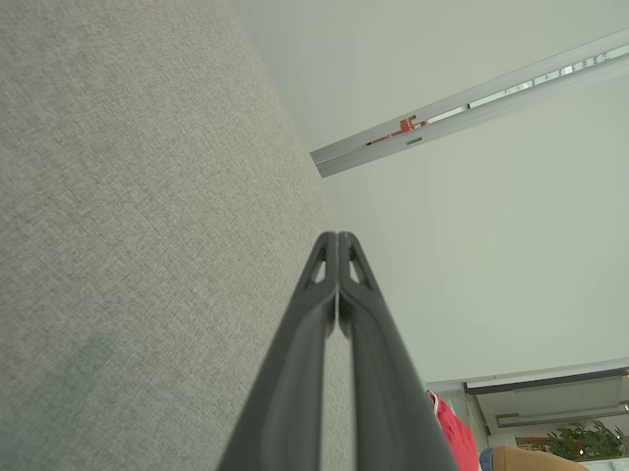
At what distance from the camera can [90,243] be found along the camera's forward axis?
0.149 metres

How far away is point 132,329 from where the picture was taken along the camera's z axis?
157 mm

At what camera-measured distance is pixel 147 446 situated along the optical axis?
152 millimetres

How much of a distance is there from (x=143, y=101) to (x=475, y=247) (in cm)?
85.5

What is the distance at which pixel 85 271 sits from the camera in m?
0.145

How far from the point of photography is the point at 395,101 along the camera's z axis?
66.5 centimetres

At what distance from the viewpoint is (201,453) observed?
0.174 meters

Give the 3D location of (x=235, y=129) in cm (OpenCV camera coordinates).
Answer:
(-6.6, -9.1, 27.0)

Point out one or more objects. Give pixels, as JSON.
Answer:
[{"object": "green plant", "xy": [582, 441]}]

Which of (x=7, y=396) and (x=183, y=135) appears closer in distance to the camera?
(x=7, y=396)

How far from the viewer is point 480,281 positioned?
909 mm

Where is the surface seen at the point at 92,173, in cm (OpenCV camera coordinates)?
(-10.8, -3.0, 15.6)

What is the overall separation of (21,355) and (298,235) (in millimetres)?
225

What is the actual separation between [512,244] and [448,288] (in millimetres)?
221

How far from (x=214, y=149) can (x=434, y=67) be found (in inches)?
21.95

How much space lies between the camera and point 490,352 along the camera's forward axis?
108.7 cm

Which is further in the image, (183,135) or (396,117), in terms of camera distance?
(396,117)

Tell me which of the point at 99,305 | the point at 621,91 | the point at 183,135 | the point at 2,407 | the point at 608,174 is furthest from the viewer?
the point at 608,174
